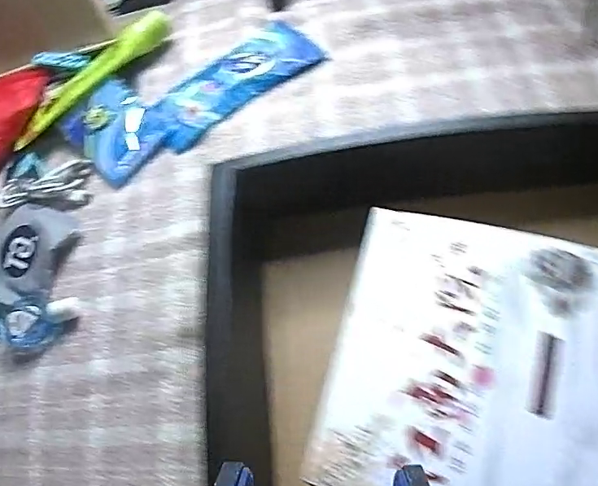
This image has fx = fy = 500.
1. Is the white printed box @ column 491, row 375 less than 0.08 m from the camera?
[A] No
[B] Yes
A
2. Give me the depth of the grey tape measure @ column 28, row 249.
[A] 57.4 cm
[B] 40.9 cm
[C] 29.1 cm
C
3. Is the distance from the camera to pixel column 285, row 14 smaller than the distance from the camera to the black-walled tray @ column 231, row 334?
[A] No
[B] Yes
A
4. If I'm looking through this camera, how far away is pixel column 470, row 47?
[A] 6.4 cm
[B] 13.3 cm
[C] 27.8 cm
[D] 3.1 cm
C
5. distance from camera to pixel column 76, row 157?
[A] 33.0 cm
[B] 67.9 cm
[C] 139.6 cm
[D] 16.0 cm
A
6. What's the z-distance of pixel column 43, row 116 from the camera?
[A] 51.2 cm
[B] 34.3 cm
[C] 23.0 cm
B
